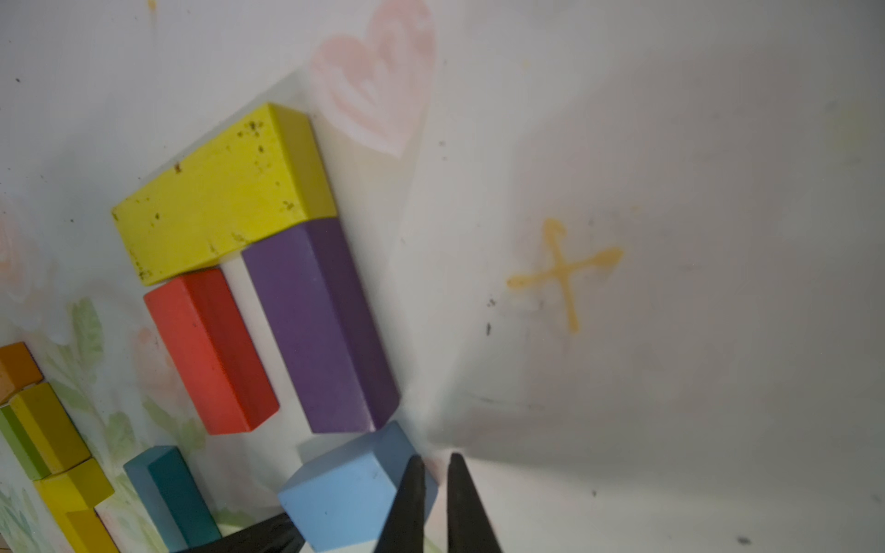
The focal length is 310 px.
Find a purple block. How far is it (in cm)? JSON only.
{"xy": [299, 263], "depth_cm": 8.8}
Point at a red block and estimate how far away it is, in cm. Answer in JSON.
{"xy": [191, 306], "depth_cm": 11.3}
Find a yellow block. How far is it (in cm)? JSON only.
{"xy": [250, 185], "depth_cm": 8.8}
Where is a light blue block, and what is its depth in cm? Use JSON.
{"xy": [336, 498], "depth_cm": 11.0}
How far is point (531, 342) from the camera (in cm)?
8.4
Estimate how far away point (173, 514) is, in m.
0.17
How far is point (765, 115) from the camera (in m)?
0.06
